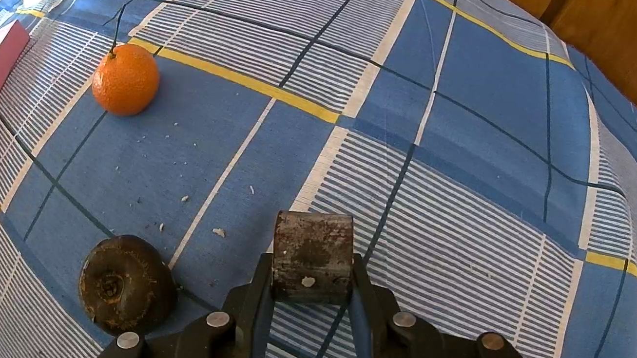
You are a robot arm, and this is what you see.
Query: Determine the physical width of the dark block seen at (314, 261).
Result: About 2.8 cm.
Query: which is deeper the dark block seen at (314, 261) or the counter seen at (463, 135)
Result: The counter sits farther back.
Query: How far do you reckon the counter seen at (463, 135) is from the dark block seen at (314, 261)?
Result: Straight line: 11.4 cm.
